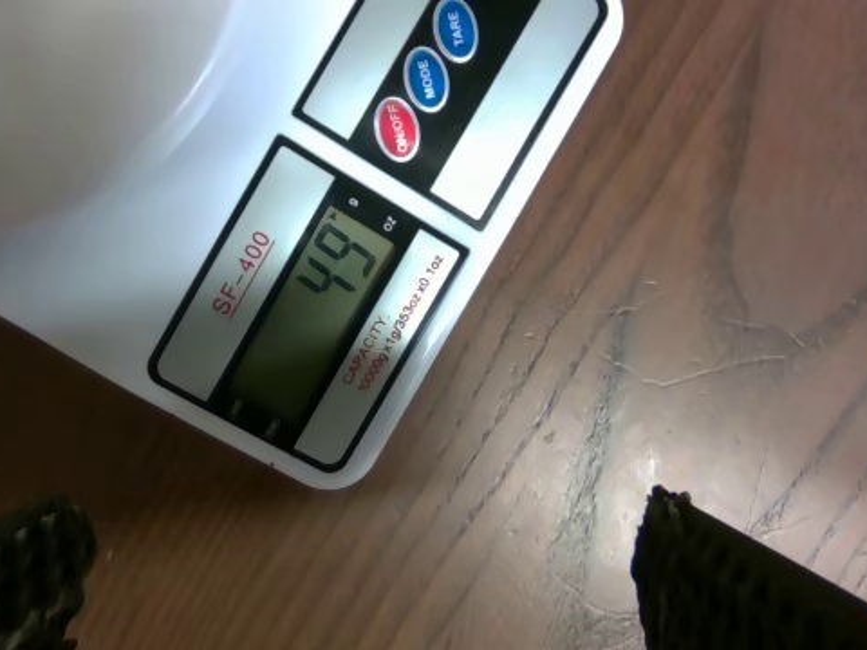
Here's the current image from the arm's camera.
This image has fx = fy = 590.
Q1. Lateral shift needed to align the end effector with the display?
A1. 0.018 m to the left or so.

